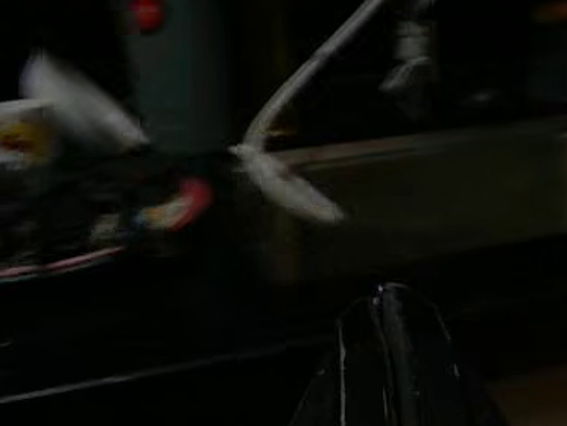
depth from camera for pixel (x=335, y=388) 8.2 centimeters
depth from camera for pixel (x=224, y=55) 68.3 centimeters
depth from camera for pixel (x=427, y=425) 7.1 centimeters
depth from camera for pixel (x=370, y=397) 7.7 centimeters
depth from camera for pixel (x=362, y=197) 74.4 centimeters
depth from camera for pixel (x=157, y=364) 29.3 centimeters
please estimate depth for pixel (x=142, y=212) 44.7 centimeters
